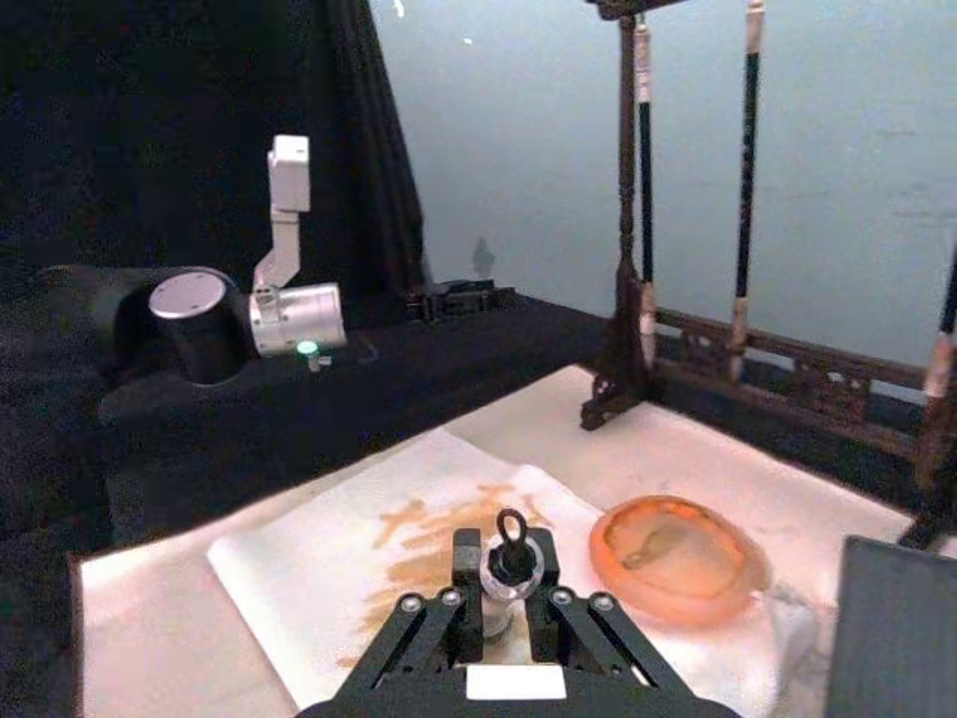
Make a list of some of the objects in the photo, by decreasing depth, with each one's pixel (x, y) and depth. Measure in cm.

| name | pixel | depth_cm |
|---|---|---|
| black curtain | [136, 133] | 88.0 |
| white paper sheet | [314, 585] | 41.1 |
| orange ceramic bowl | [675, 560] | 37.1 |

